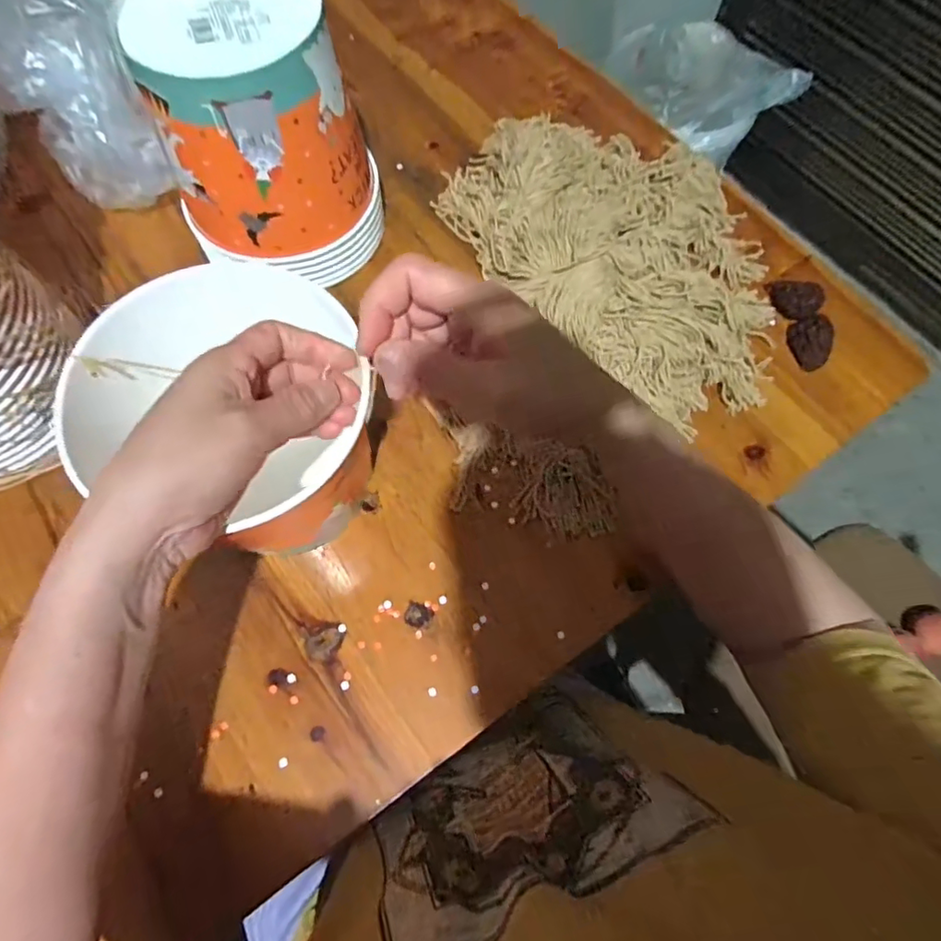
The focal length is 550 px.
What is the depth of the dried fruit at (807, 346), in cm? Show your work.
Endpoints: (810, 315), (810, 372)
Real size ≈ 4.7 cm
Apparent size = 372 - 315 = 57 px
Depth = focal length · real size / apparent size = 550 · 4.7 / 57 = 45.4 cm
